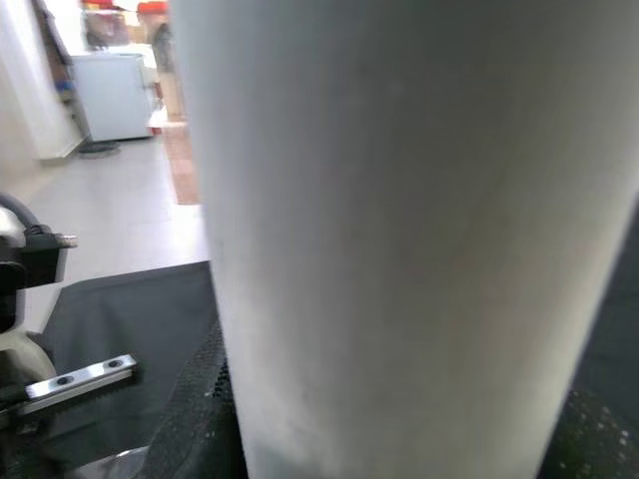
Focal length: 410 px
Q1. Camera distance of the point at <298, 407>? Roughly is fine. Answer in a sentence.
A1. The camera is 6 cm from the point at <298, 407>.

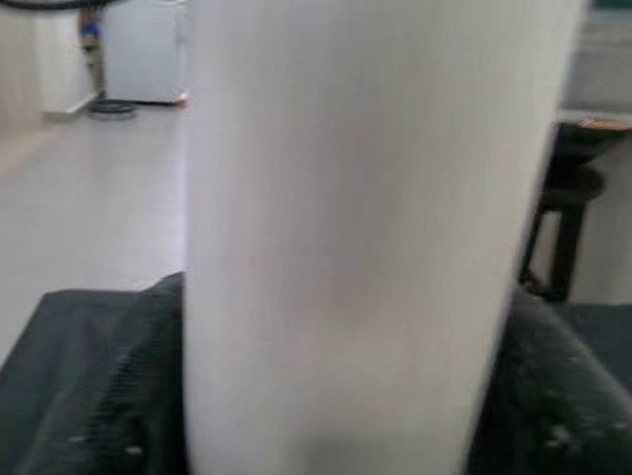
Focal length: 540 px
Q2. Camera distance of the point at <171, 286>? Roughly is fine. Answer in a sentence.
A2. The camera is 8 cm from the point at <171, 286>.

